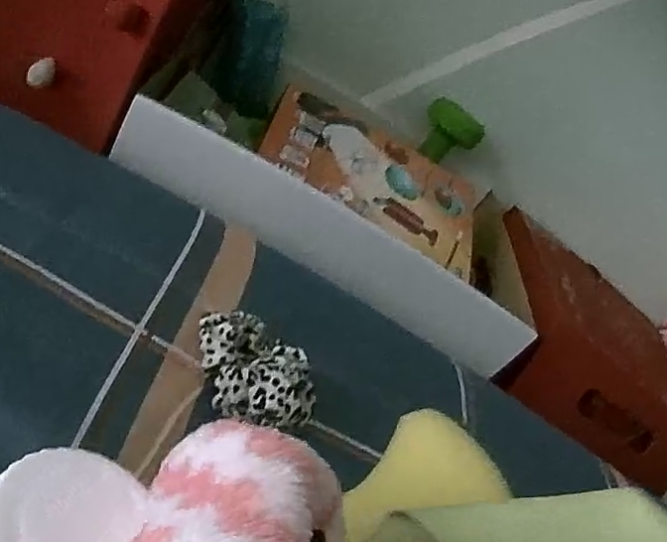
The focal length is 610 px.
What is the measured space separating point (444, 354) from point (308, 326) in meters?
0.141

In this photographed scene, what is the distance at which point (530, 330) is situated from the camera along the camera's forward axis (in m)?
0.546

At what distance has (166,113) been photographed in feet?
1.503

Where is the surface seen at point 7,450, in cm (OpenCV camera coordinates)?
(-13.9, 7.3, 22.6)

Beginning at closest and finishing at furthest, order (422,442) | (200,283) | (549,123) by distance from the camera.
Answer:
(422,442)
(200,283)
(549,123)

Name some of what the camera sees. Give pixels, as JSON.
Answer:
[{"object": "fluffy pink-and-white cloth", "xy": [231, 513]}]

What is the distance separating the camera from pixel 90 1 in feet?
1.382

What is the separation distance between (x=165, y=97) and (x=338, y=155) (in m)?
0.179

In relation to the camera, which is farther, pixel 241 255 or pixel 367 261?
pixel 367 261

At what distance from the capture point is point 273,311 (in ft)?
1.324

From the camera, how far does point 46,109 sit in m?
0.459

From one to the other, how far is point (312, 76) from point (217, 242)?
0.396 m

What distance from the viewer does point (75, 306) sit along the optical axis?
308mm

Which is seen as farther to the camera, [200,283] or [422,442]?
[200,283]

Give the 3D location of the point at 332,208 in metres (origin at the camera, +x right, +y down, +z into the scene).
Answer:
(-0.001, -0.050, 0.491)

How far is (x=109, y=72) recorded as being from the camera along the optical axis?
444 mm

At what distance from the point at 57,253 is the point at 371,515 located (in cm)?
22.6

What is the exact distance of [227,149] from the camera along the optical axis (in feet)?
1.543
